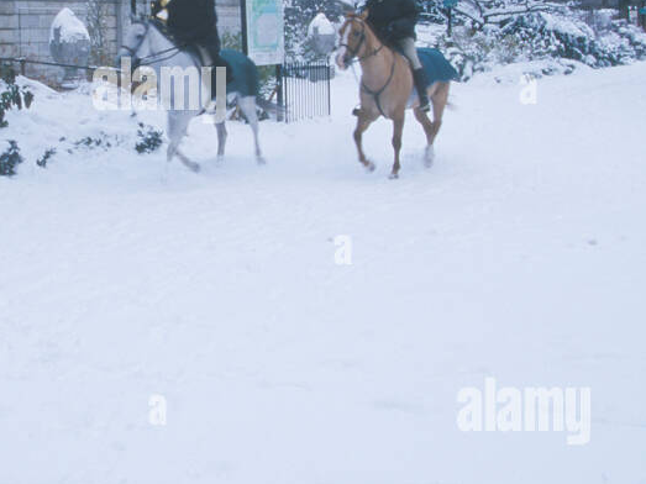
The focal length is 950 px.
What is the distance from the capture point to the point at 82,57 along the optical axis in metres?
18.1

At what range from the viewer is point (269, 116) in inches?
679

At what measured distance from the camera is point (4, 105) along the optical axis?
11955 millimetres

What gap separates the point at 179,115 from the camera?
11.6m

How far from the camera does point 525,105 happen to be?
21.8 m

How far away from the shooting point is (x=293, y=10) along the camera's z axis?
32.5 metres

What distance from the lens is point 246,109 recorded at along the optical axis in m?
12.5

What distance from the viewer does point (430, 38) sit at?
3182 centimetres

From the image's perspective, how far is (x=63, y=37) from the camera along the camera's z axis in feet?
58.2

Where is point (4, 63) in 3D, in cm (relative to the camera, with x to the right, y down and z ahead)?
(-455, -255, 1299)
